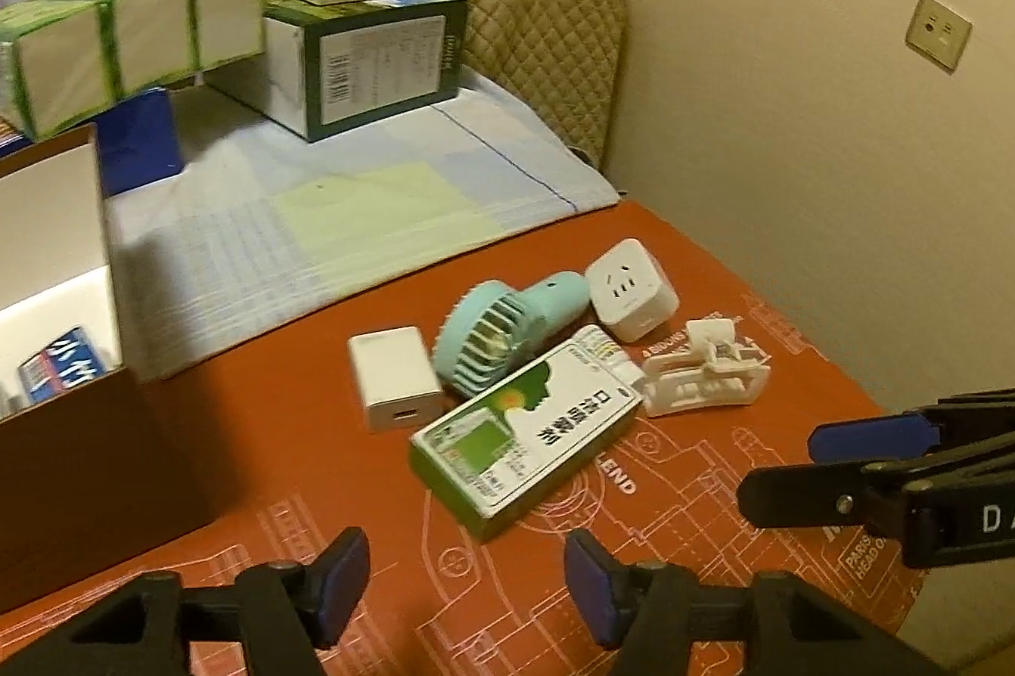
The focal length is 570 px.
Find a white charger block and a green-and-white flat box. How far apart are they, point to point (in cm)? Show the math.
White charger block: pixel (395, 377), depth ≈ 28.0 cm
Green-and-white flat box: pixel (524, 430), depth ≈ 25.9 cm
Gap across the image ≈ 6.7 cm
Depth gap = 28.0 − 25.9 = 2.1 cm
Straight-line distance = √(gap across the image² + depth gap²) = √(6.7² + 2.1²) = 7.0 cm
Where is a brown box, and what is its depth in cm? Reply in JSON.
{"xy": [13, 482], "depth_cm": 15.0}
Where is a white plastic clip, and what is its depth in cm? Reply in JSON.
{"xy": [706, 372], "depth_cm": 29.3}
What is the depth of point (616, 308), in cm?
32.9
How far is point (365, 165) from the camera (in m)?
0.445
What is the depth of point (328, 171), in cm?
43.4
